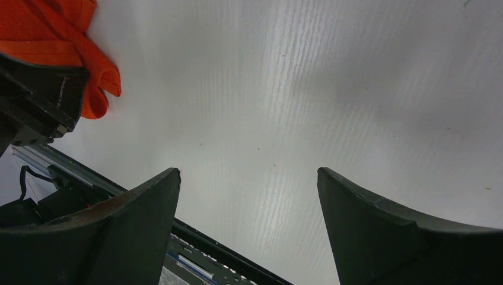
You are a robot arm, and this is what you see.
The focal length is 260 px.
<question>if the hand moves 30 cm straight ahead, does it still fall short of the red-orange towel @ (x=44, y=25)
(Y/N)</question>
<answer>N</answer>
<question>I'm aiming for the red-orange towel @ (x=44, y=25): left or right from here?</question>
<answer>Looks like left.</answer>
